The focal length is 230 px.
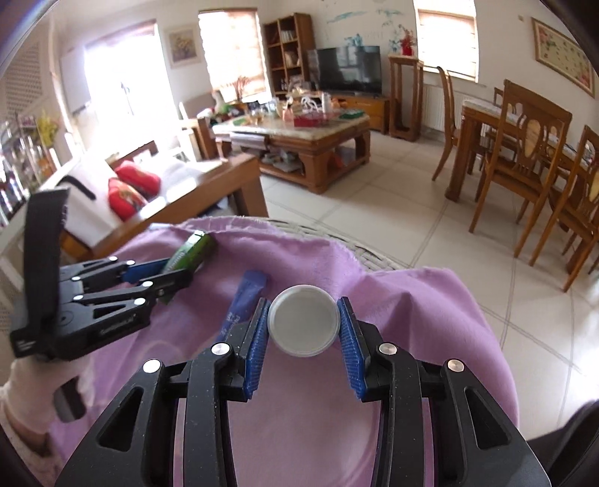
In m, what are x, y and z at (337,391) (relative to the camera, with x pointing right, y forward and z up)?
(0.025, 0.133, -0.093)

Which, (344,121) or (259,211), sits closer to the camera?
(259,211)

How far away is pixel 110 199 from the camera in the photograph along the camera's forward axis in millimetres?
728

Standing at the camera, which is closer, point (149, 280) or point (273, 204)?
point (149, 280)

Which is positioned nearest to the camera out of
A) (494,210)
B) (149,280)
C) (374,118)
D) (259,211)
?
(149,280)

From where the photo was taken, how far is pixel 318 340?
0.103 meters

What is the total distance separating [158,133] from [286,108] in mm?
2047

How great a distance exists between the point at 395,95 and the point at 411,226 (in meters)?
2.092

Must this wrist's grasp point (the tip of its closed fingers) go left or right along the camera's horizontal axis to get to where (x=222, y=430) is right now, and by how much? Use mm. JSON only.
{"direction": "left", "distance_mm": 21}

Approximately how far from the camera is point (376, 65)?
219.4cm

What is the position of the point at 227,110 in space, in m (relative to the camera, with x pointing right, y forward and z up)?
(-0.982, 2.601, 1.889)

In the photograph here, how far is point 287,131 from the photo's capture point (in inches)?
59.74

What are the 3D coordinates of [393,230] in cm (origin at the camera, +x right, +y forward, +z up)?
(57.4, 134.2, 12.6)

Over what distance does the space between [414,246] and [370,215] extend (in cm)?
36.6

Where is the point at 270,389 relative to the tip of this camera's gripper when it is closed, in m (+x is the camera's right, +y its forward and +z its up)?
(-0.021, 0.009, -0.059)

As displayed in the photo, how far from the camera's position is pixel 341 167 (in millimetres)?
1752

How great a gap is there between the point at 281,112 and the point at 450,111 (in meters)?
1.474

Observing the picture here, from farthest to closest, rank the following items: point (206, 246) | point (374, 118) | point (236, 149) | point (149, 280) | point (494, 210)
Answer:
point (374, 118) → point (236, 149) → point (494, 210) → point (206, 246) → point (149, 280)

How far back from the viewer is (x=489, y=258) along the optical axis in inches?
42.40

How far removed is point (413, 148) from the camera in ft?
7.416

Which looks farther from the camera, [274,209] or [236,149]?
[236,149]

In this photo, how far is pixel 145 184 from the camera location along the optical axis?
4.131 feet

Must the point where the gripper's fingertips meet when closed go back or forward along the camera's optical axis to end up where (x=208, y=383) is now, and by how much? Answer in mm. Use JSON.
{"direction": "back", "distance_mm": 71}

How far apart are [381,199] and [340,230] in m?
0.469

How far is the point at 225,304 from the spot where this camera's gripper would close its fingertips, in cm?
7.4

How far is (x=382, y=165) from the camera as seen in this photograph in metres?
1.961

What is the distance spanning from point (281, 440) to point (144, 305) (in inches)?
4.97
